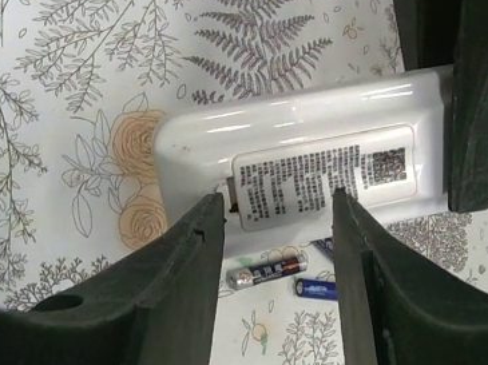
the blue battery at (316, 289) lateral offset from jaws ... right by 19 millimeters
fingertip approach distance the blue battery at (316, 289) ... 39 millimeters
